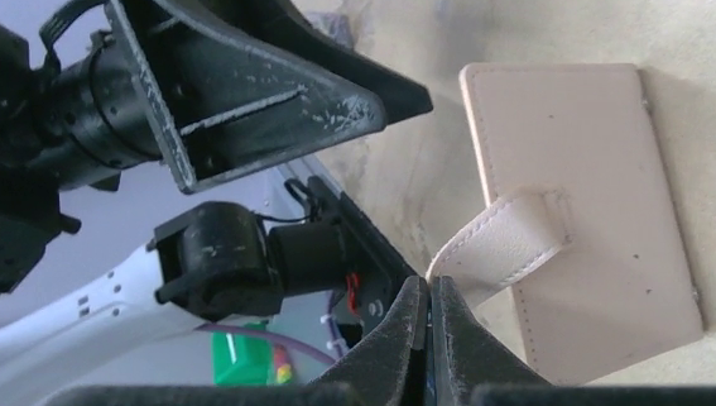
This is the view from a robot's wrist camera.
Q: Give me the depth of the spot at (686, 132). [cm] Roughly is fine.
A: 18 cm
Q: In this picture, how far from the camera is the spot at (698, 359) in cm? Roughly is fine.
A: 18 cm
Q: What's the depth to the spot at (657, 242) in cm? Roughly is fine.
A: 18 cm
Q: checking depth order, the spot at (512, 72) or the spot at (120, 99) nearer the camera?
A: The spot at (512, 72)
Q: What's the range from the camera to the spot at (704, 147) in cm? Roughly is fine.
A: 18 cm
Q: Distance, the spot at (323, 339) to the spot at (120, 99) in cm? Roughly is fine.
A: 41 cm
Q: From this vantage point, how far off is the spot at (323, 339) in cm? Roughly is fine.
A: 62 cm
